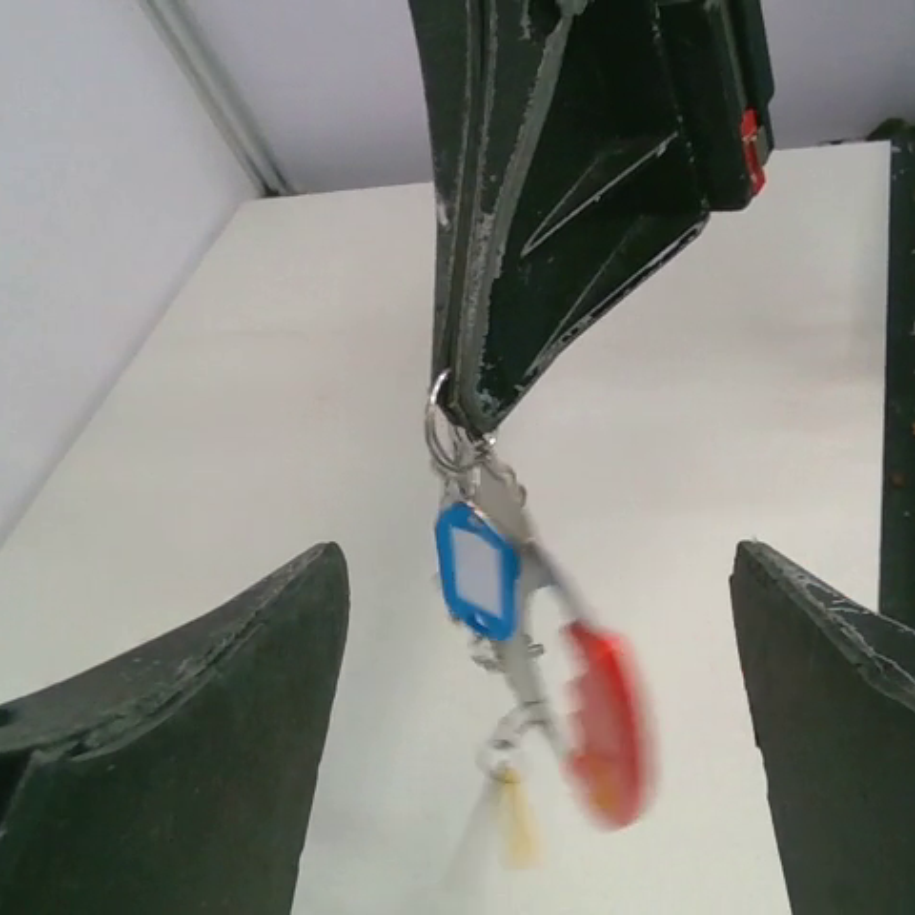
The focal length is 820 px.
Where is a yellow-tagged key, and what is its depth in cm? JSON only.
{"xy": [517, 824], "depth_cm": 44.5}
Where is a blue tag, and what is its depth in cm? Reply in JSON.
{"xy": [479, 561], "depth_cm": 19.2}
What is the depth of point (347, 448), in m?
0.659
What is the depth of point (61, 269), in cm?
75.6
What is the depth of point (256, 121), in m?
0.937
